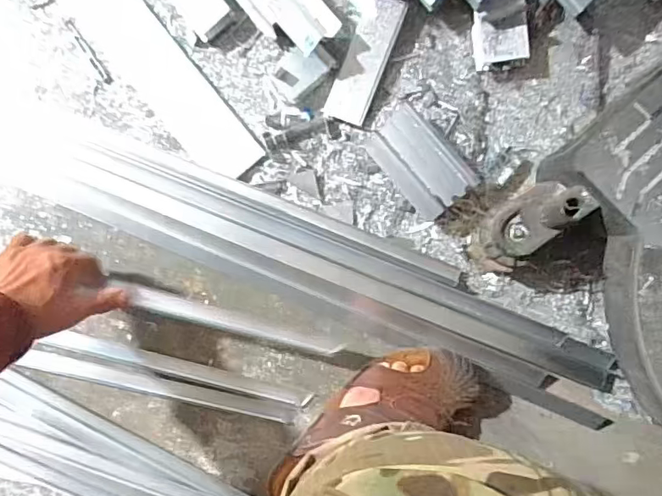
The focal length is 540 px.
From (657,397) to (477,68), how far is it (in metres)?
0.365

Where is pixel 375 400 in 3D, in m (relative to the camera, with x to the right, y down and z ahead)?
(0.047, 0.161, 0.557)

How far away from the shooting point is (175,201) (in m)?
0.596

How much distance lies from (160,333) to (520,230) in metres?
0.402

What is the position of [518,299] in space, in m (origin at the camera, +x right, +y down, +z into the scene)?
(0.203, 0.056, 0.592)

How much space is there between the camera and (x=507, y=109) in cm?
60.2

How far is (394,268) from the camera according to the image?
23.40 inches

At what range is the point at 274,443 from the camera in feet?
1.926

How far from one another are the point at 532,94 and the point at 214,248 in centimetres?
38.8

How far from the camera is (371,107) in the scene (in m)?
0.586

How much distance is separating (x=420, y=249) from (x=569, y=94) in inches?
9.00

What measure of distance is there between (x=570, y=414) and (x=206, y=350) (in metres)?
0.409

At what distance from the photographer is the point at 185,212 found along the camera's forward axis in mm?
596

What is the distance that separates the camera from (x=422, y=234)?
23.51 inches

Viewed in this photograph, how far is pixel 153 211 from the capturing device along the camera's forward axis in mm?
596

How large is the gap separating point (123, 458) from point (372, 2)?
0.581m

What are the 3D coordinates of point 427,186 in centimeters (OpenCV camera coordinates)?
(9.8, -6.2, 55.7)

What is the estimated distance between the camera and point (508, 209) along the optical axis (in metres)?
0.526
